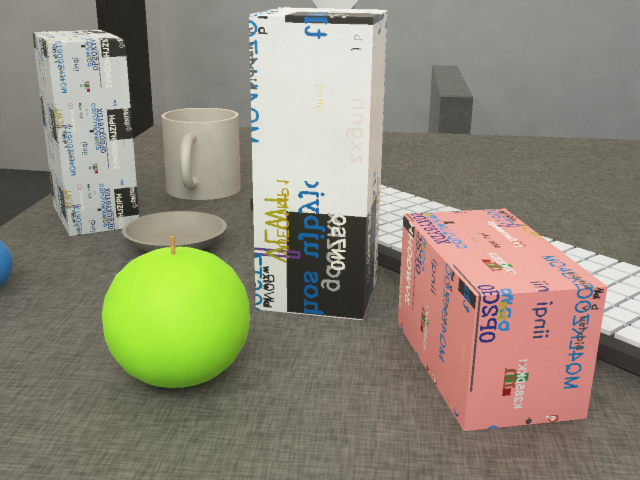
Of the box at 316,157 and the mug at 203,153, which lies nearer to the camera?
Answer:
The box is closer to the camera.
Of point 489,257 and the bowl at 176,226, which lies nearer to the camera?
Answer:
Point 489,257 is closer to the camera.
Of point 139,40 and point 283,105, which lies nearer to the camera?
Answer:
Point 283,105 is closer to the camera.
